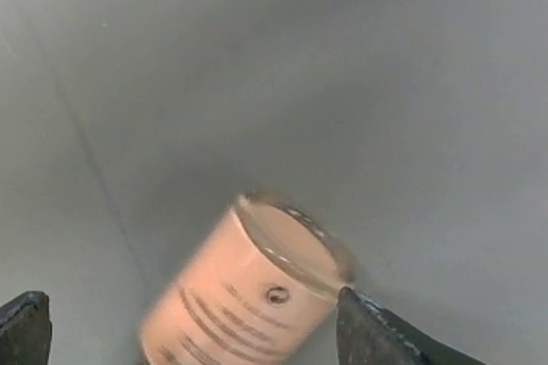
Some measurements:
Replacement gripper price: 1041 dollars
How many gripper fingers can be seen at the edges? Two gripper fingers.
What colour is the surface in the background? The surface is grey.
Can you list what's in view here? There is a peach-coloured cylinder with dark lines on it, a grey surface, and two dark gripper fingers.
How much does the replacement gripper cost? The replacement gripper costs 1041 dollars.
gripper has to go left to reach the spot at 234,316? no
